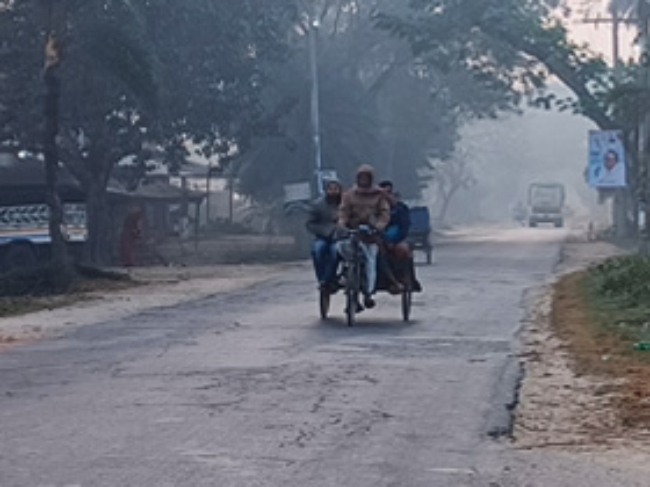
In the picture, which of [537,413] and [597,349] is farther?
[597,349]

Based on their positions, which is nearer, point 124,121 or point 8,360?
point 8,360

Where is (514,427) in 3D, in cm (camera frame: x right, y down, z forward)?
(121, 118, 1082)

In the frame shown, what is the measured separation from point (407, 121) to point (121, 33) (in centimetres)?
3812

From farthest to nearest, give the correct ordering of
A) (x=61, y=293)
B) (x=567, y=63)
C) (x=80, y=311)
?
1. (x=567, y=63)
2. (x=61, y=293)
3. (x=80, y=311)

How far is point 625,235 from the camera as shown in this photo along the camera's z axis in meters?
70.2

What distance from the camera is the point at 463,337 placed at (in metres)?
18.0

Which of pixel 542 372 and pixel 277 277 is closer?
pixel 542 372

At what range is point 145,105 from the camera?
4547 centimetres

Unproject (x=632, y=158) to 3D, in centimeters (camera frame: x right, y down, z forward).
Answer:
(1139, -314, 6240)

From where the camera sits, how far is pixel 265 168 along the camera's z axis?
236 ft

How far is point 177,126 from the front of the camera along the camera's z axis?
165ft

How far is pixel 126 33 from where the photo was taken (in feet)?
136

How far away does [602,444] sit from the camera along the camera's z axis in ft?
33.2

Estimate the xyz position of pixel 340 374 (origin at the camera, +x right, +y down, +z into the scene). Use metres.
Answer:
(0.12, 1.06, 13.68)

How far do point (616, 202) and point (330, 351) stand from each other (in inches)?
2418

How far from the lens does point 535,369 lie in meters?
14.7

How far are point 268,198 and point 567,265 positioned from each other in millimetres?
32805

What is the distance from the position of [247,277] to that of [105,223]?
13.8m

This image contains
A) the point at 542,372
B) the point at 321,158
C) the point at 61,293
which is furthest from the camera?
the point at 321,158

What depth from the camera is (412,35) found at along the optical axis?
53608mm

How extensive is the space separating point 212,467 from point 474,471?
1365 mm

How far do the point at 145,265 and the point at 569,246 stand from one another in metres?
17.7
